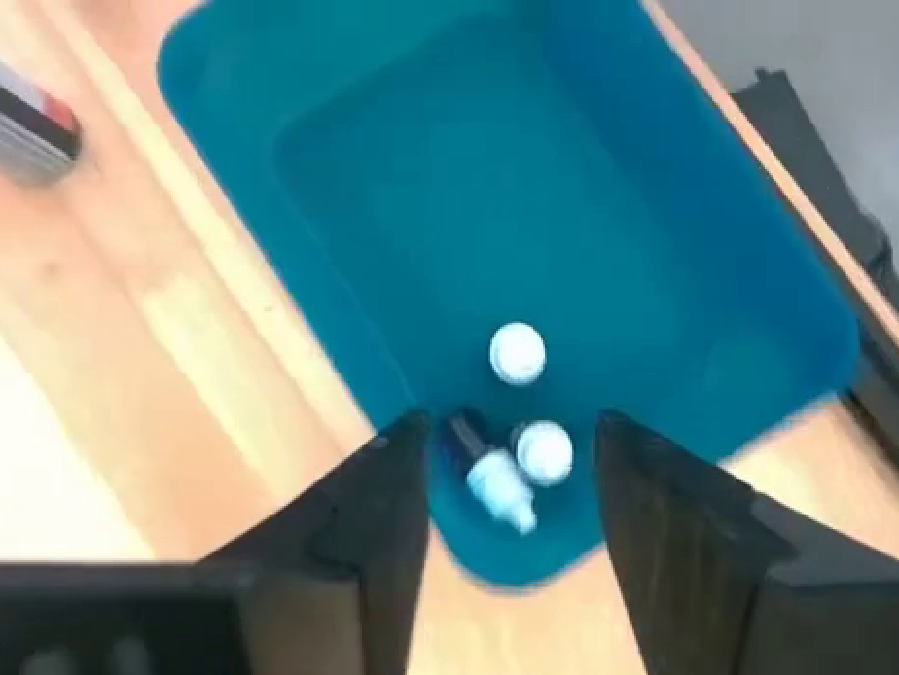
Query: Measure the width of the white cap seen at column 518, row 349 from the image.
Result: Around 1.7 centimeters.
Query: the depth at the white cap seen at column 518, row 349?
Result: Around 20.2 centimeters.
